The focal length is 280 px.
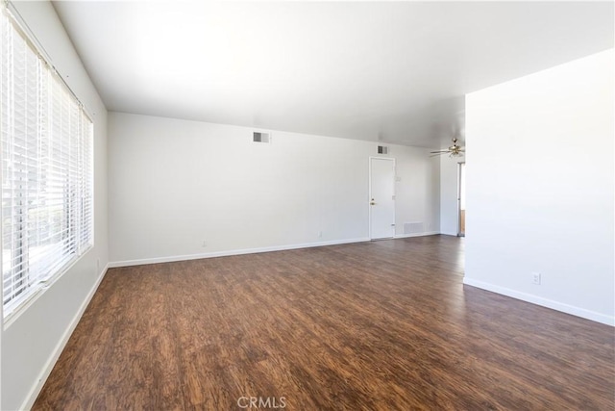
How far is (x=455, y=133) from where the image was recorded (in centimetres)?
571

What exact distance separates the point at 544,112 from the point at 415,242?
4374 mm

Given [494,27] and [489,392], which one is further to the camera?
[494,27]

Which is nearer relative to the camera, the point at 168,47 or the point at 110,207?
the point at 168,47

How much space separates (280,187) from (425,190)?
4.48 meters

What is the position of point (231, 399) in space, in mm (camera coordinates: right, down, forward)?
(-439, 1115, 1588)

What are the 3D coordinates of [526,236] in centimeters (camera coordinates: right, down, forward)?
(242, 34, 306)

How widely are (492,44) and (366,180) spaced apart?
15.0 feet

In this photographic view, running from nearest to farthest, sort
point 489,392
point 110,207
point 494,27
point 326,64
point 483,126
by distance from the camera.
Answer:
point 489,392 → point 494,27 → point 326,64 → point 483,126 → point 110,207

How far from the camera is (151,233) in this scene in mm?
4629

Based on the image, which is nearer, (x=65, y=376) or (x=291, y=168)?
(x=65, y=376)

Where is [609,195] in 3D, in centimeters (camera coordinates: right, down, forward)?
(274, -9, 250)

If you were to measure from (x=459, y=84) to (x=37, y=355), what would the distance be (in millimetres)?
4386

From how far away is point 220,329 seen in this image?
2.42 meters

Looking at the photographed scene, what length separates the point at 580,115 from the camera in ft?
8.71

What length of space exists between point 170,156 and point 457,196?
7311mm

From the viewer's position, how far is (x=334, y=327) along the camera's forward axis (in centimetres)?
245

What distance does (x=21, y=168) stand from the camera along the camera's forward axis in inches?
61.1

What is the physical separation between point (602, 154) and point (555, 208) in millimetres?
600

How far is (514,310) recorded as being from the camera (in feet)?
9.25

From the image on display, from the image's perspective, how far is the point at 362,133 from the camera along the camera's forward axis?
19.6 ft

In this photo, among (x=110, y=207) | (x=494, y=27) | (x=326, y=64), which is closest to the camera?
(x=494, y=27)

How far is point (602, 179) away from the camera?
2547 millimetres
